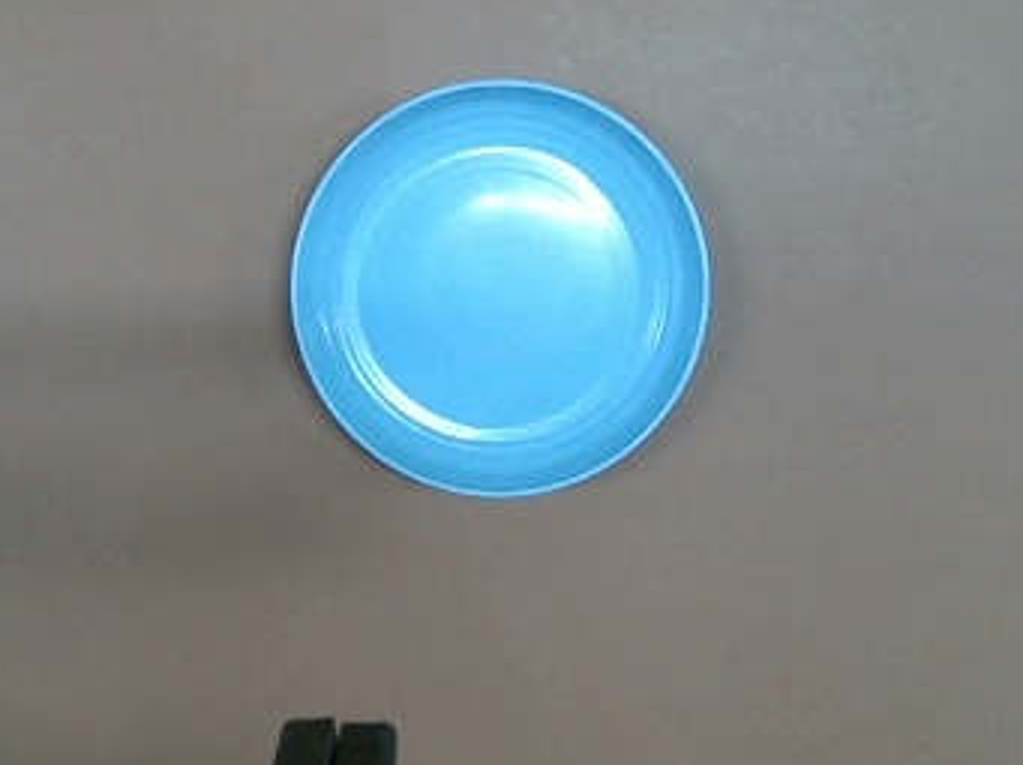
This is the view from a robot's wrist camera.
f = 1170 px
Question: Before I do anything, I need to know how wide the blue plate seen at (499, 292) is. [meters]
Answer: ~0.197 meters

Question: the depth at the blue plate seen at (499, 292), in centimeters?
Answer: ~56.6 centimeters

